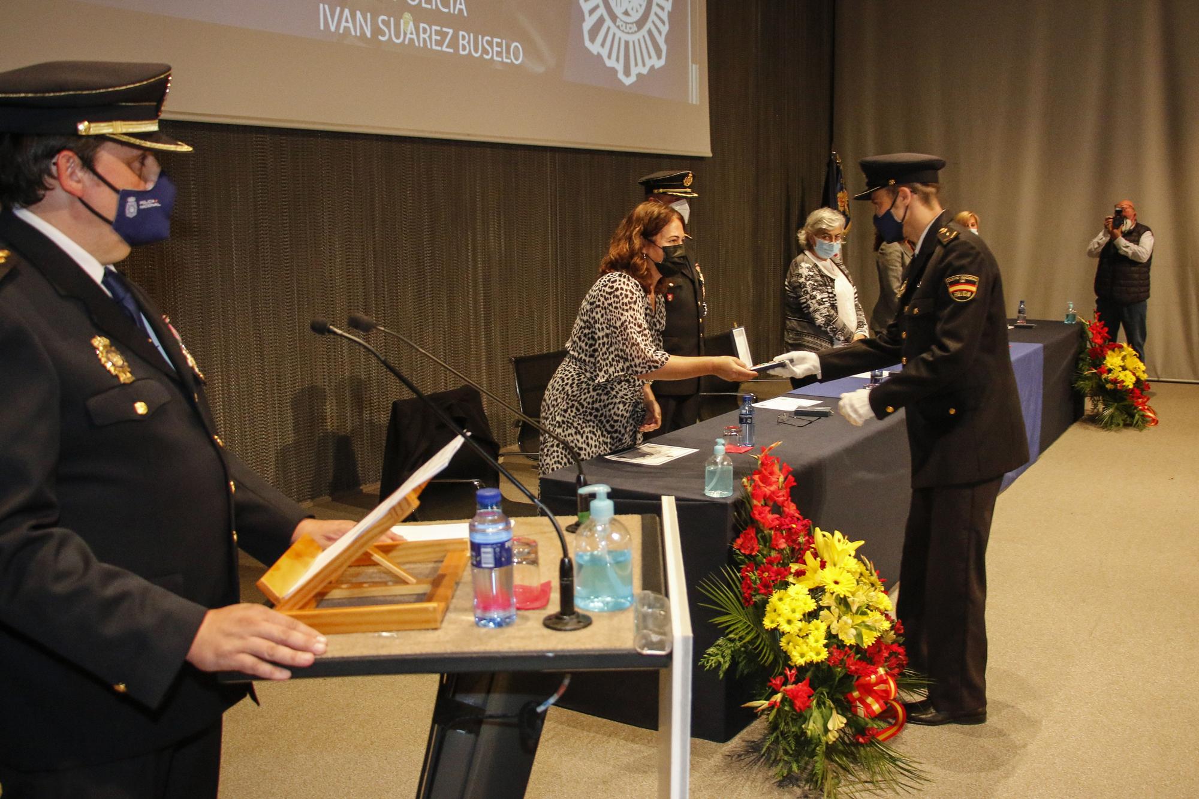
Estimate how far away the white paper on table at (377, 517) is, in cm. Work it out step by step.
Edges: (278, 603), (460, 448)
True size ≈ 30.4 cm
Size in the image = √((460 - 278)² + (603 - 448)²) = 239 px
Focal length ≈ 980 px
Distance from the camera = focal length × true size / size in the image = 980 × 30.4 / 239 = 124.7 cm
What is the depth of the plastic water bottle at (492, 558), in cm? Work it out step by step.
Edges: (489, 488), (494, 628)
True size ≈ 18.1 cm
Size in the image = √((494 - 489)² + (628 - 488)²) = 140 px
Distance from the camera = focal length × true size / size in the image = 980 × 18.1 / 140 = 126.7 cm
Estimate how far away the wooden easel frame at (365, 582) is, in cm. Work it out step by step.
Edges: (257, 582), (457, 584)
True size ≈ 27.3 cm
Size in the image = √((457 - 257)² + (584 - 582)²) = 200 px
Distance from the camera = focal length × true size / size in the image = 980 × 27.3 / 200 = 133.8 cm
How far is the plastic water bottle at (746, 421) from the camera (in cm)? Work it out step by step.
Edges: (746, 394), (747, 447)
True size ≈ 17.0 cm
Size in the image = √((747 - 746)² + (447 - 394)²) = 53 px
Distance from the camera = focal length × true size / size in the image = 980 × 17.0 / 53 = 314.3 cm
